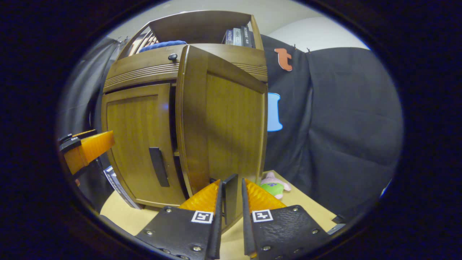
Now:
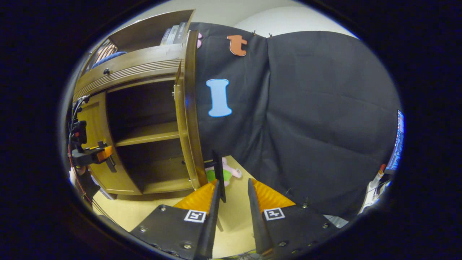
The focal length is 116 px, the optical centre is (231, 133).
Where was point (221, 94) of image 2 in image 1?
[274, 109]
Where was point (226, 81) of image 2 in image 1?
[277, 96]
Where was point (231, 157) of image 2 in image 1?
[274, 171]
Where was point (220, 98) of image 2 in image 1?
[273, 113]
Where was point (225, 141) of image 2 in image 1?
[272, 155]
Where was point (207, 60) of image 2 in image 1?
hidden
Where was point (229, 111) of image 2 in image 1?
[280, 126]
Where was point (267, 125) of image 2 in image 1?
[308, 141]
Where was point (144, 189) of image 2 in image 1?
hidden
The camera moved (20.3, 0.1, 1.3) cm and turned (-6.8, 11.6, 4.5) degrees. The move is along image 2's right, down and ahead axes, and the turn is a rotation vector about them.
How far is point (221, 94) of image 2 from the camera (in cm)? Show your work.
Same point in image 1: (274, 109)
Lens distortion: too large to triangulate
Estimated depth ≈ 80.5 cm
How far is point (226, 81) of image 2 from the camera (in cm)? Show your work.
Same point in image 1: (277, 96)
Lens distortion: too large to triangulate
Estimated depth ≈ 79.5 cm
